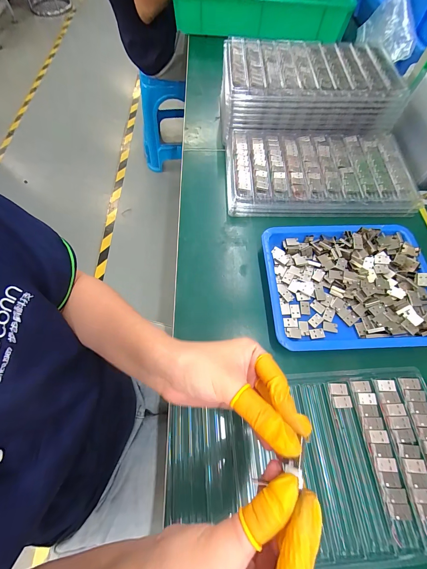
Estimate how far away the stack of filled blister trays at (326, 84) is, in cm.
44.9
